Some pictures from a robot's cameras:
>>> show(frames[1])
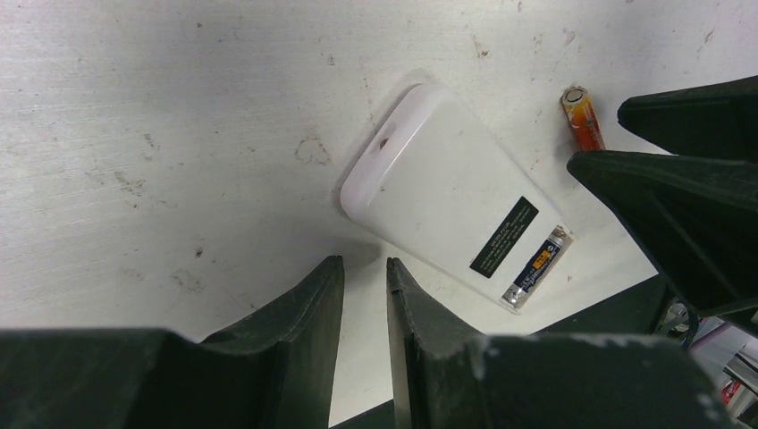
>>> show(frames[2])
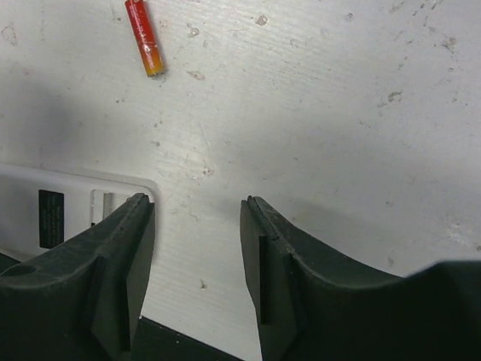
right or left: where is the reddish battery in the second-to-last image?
right

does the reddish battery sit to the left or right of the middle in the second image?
left

